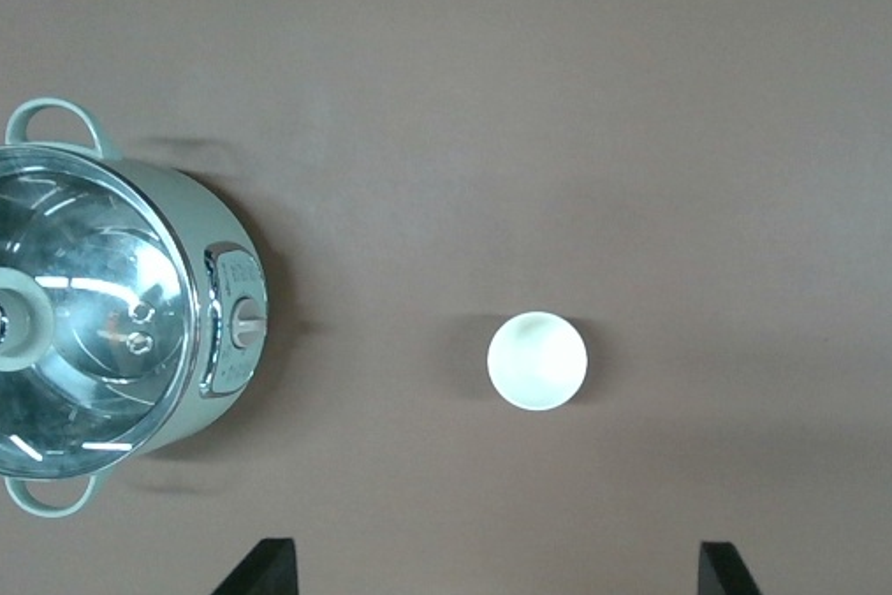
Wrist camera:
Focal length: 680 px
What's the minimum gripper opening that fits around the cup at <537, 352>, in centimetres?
about 7.7 centimetres

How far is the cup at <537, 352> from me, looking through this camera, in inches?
about 21.7 inches

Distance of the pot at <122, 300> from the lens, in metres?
about 0.549 metres

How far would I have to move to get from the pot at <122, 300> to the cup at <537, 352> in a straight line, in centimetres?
about 33.9 centimetres

